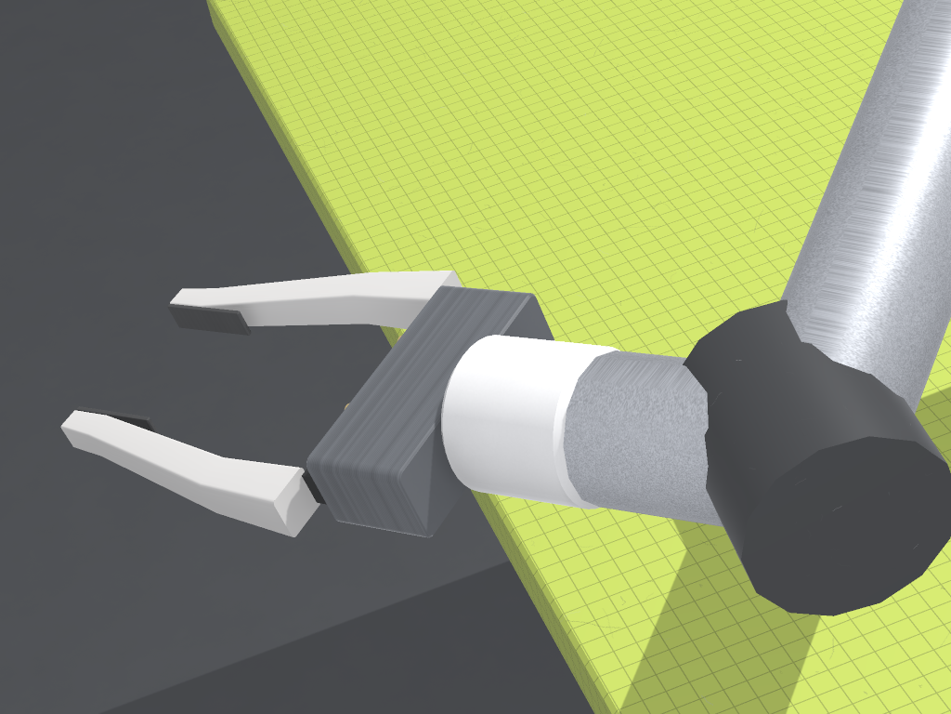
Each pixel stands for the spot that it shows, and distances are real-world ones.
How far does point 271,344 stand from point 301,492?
56.46 inches

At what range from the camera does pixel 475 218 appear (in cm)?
99.8

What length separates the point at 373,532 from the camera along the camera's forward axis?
71.48 inches

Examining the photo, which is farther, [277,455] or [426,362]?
[277,455]

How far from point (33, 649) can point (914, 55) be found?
1.317m

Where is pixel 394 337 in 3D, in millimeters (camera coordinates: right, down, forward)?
(-39, -9, 949)

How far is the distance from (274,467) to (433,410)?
2.33 inches

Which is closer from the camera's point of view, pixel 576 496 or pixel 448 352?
pixel 576 496

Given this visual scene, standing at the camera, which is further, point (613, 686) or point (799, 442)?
point (613, 686)

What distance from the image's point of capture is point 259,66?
117.0 cm

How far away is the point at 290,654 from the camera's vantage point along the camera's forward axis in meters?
1.709

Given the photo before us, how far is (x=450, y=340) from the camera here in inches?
26.28

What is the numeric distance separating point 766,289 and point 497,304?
0.264m

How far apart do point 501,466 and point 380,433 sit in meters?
0.043

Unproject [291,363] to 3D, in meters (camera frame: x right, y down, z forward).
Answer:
(-0.189, 0.006, 2.048)

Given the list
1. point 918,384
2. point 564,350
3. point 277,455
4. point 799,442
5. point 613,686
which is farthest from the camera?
point 277,455

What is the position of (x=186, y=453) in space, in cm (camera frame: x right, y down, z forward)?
(-9.9, 3.3, 68.7)

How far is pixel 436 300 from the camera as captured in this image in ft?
2.259

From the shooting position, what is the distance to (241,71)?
121.8cm

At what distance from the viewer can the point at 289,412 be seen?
1.982 metres

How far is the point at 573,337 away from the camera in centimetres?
90.4

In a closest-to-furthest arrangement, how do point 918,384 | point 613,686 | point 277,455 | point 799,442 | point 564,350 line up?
point 799,442 < point 918,384 < point 564,350 < point 613,686 < point 277,455

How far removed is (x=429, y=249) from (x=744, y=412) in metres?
0.434
